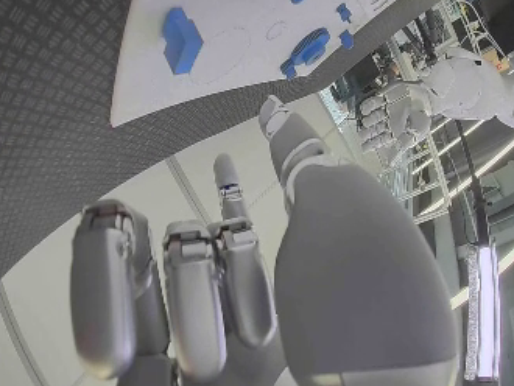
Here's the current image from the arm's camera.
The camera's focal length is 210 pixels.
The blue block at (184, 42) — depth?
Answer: 9.0 cm
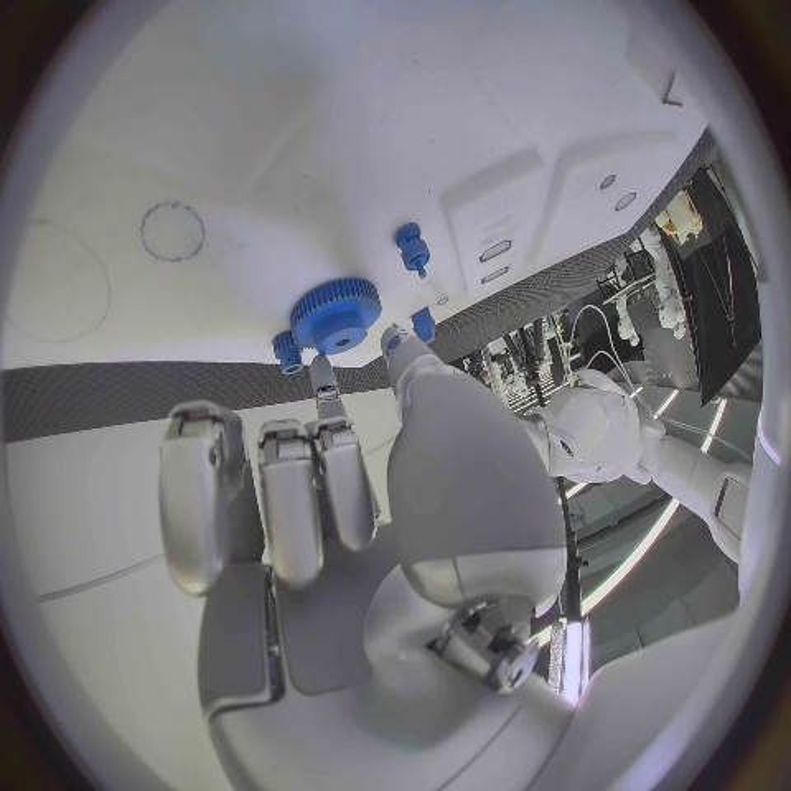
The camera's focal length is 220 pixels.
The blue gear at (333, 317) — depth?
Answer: 12.8 cm
